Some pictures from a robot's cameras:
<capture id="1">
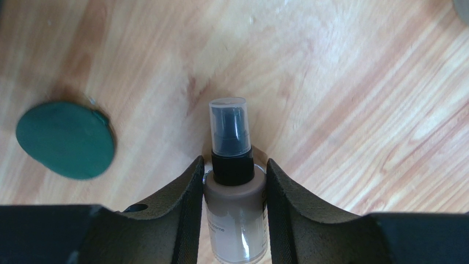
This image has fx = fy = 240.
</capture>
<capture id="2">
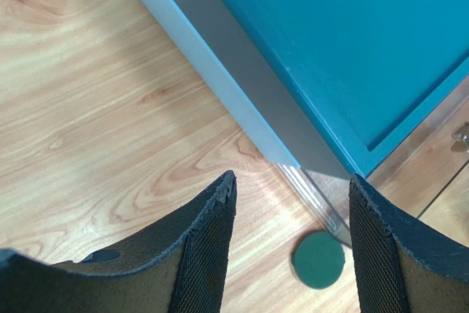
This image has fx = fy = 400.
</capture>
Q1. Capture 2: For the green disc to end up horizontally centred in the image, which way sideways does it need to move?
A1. Left

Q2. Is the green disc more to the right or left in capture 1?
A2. Left

